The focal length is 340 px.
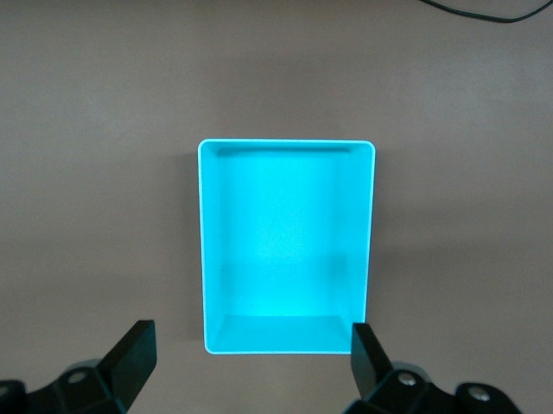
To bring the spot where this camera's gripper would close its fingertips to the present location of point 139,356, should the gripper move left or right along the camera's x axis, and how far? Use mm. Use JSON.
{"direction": "left", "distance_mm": 45}

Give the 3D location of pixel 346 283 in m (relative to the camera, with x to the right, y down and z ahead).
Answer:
(0.115, 0.127, 0.565)

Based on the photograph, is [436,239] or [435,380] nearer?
[436,239]

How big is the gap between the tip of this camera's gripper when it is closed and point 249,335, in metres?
0.388

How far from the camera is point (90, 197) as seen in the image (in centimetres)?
55.5

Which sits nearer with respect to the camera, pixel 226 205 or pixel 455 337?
pixel 226 205

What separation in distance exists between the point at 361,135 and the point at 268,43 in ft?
0.682

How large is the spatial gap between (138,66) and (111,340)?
473 millimetres

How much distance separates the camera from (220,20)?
0.515 metres

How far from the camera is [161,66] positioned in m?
0.525

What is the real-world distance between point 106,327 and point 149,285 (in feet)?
0.368

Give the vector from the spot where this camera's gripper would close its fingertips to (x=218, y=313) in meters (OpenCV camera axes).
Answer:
(-0.087, 0.112, 0.379)

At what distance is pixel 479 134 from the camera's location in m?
0.547

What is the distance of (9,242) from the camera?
565 millimetres

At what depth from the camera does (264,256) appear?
1.867ft

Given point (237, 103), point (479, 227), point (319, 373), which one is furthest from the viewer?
point (319, 373)

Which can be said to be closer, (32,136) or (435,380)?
(32,136)

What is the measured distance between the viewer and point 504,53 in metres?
0.528

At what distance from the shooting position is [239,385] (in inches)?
24.05

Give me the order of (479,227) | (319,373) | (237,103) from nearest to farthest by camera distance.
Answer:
(237,103), (479,227), (319,373)

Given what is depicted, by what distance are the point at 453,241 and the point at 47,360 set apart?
0.753 meters

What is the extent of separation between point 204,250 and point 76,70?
35.6 cm

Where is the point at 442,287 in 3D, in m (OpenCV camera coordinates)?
(0.289, 0.140, 0.586)

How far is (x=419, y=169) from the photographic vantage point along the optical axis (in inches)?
21.83

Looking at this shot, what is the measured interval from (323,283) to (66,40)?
1.867 feet

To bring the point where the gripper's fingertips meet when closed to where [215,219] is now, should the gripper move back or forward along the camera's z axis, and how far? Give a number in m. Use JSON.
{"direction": "forward", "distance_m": 0.367}

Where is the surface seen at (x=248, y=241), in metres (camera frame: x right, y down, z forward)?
(-0.051, 0.057, 0.565)
